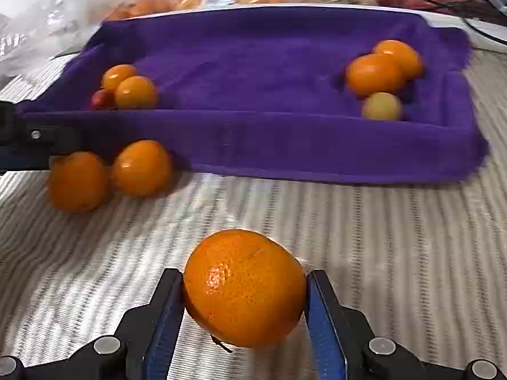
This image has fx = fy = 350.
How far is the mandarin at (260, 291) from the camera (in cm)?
11.3
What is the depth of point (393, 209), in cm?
17.8
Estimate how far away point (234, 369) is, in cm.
13.0
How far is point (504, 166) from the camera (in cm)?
18.5
